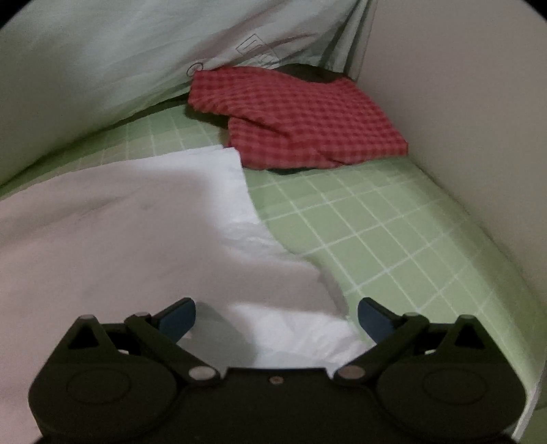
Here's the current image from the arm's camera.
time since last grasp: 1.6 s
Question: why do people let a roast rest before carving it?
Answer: resting helps the meat hold on to its juices when it's cut.

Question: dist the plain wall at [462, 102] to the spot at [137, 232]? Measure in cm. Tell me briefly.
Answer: 45.8 centimetres or so.

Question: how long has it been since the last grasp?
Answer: 1.6 s

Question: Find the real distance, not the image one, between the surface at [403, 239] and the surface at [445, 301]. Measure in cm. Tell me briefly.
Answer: Estimated: 8.2 centimetres.

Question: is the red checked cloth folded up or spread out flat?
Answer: folded up

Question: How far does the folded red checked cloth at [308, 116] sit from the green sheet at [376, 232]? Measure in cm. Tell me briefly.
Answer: 17.4 centimetres

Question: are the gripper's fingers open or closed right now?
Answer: open

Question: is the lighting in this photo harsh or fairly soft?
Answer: fairly soft

